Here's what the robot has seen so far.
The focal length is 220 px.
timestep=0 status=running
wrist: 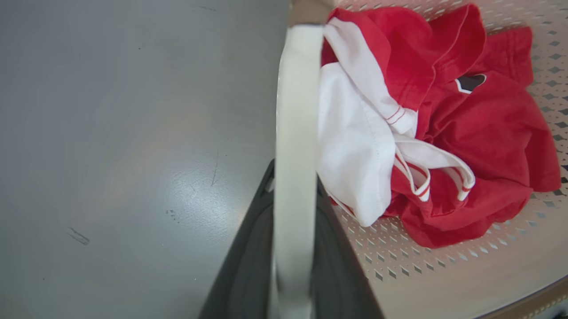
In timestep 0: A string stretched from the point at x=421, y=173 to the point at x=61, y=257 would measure 336 mm.
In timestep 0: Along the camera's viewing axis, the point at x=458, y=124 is 179 mm out.
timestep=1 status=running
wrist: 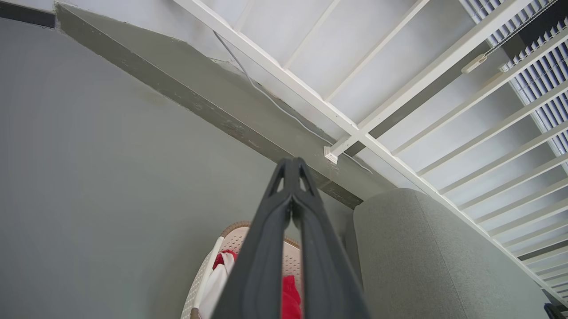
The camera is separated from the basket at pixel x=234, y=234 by 429 mm.
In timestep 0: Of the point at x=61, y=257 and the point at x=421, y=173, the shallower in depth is the point at x=421, y=173.
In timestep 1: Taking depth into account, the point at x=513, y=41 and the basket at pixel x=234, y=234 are 1074 mm apart.
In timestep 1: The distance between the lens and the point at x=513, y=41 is 696 mm.
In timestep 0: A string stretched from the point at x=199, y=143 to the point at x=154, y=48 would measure 88 mm.
